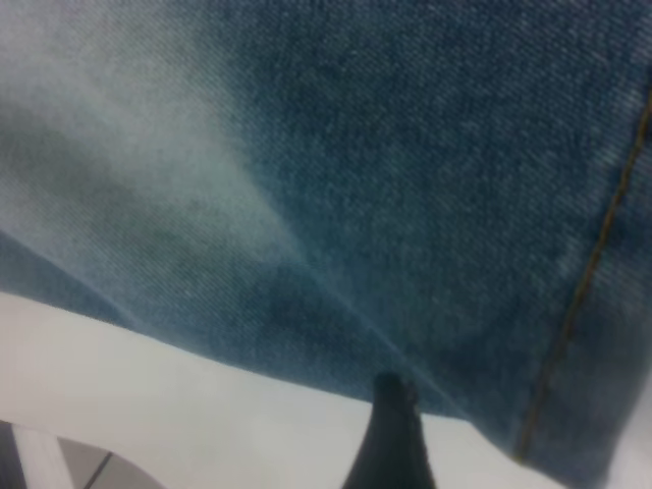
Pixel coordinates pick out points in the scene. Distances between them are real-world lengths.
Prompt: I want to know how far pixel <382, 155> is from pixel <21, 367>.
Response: I'd say 18.6cm.

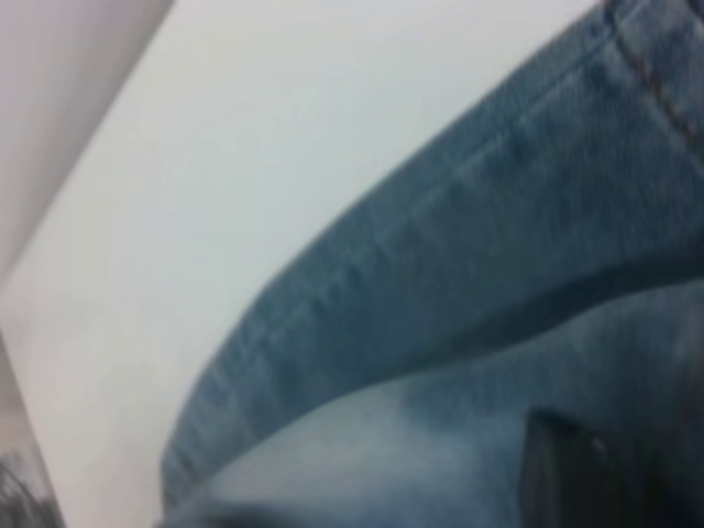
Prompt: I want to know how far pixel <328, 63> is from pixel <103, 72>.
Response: I'd say 19.7cm.

